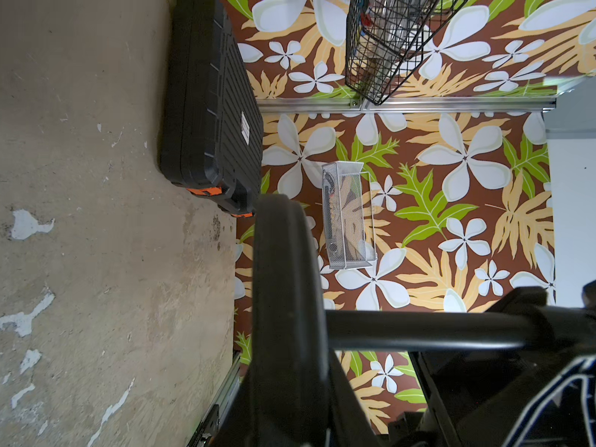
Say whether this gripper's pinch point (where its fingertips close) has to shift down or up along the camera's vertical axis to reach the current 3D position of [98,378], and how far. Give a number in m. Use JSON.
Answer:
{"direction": "down", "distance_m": 0.101}

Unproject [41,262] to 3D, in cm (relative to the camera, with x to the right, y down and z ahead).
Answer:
(-20.6, 2.9, 20.2)

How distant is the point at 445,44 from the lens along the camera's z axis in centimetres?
52.7

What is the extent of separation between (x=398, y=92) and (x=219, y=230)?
2.052 feet

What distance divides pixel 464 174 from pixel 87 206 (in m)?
0.89

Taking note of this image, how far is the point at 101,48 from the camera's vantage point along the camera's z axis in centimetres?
25.4

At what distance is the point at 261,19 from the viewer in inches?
18.83

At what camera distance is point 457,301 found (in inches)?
29.21

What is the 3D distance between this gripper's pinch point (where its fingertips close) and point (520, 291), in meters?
0.16

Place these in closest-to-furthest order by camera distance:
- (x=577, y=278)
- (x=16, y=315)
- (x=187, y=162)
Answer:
(x=16, y=315) < (x=187, y=162) < (x=577, y=278)

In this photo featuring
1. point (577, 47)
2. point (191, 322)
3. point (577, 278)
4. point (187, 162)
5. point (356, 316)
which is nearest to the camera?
point (356, 316)

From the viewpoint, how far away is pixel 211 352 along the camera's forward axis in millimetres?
570

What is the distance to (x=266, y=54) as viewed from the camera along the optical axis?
1.889 feet

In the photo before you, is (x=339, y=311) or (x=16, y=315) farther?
(x=16, y=315)

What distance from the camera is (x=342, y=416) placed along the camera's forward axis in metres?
0.06

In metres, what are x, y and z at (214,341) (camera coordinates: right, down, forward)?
(-0.193, 0.254, 0.581)

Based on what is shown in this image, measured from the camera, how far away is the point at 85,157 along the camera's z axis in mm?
239

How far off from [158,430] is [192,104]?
443mm

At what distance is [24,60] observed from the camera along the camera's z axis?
18.5cm

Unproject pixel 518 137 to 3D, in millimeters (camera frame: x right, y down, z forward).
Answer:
(672, -245, 759)

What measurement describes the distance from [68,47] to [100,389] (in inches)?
12.25

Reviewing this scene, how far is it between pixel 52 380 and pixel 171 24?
44.0cm

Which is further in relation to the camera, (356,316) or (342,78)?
(342,78)

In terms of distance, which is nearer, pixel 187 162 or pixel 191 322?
pixel 187 162

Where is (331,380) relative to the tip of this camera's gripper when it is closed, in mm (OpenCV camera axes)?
(10, -6, -22)

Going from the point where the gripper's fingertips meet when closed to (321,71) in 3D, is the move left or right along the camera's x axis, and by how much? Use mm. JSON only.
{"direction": "right", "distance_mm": 60}

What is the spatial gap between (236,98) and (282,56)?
0.700 feet
